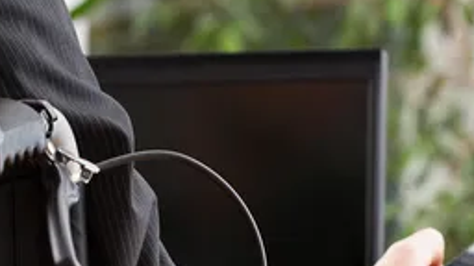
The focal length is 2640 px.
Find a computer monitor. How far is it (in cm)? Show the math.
Pixel: (269, 161)
Endpoints: (95, 58), (376, 253)
Apparent size = √((376 − 95)² + (253 − 58)²) = 342 px
Physical size ≈ 37.4 cm
Depth = focal length × physical size / apparent size = 2640 × 37.4 / 342 = 288.7 cm
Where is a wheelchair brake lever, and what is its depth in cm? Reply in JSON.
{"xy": [63, 204], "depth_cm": 186.0}
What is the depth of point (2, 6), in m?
1.919
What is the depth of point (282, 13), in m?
4.022
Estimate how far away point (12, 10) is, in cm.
192.3
